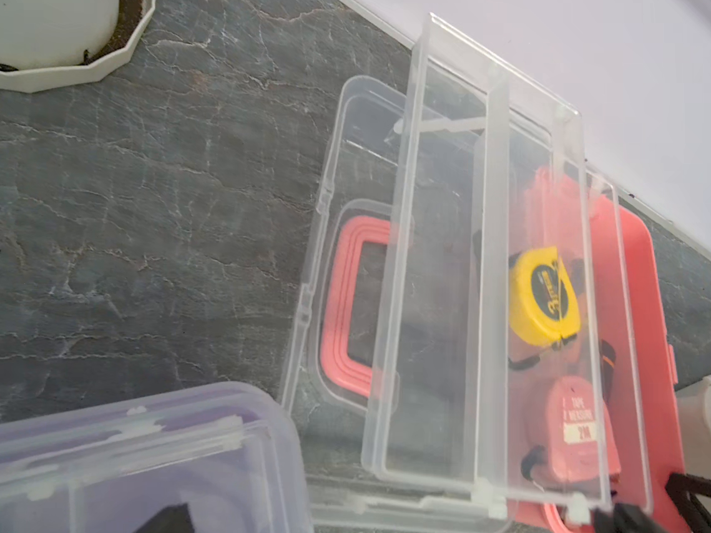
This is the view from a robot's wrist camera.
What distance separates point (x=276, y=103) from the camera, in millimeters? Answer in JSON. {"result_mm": 340}
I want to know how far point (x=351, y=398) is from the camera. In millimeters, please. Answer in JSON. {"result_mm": 286}
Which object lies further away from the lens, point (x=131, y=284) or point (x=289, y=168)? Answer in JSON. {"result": "point (x=289, y=168)"}
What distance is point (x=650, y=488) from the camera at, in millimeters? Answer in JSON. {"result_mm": 271}
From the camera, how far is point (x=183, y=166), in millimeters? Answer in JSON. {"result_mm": 291}
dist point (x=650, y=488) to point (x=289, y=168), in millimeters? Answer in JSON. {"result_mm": 338}
